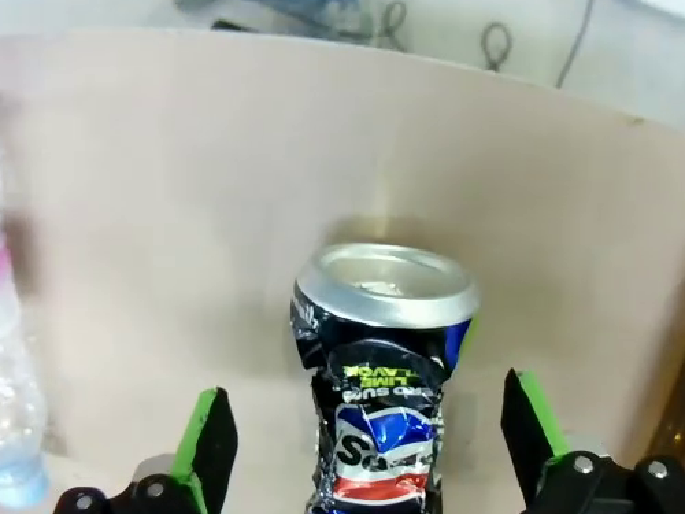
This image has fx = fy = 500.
What's the z-distance of the point at <614, 391> from the camera?
About 153 mm from the camera.

Which of the dark blue can and the point at <132, 209> is at the greater distance from the camera?
The point at <132, 209> is more distant.

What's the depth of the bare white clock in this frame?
I can't tell, because I don't see any bare white clock.

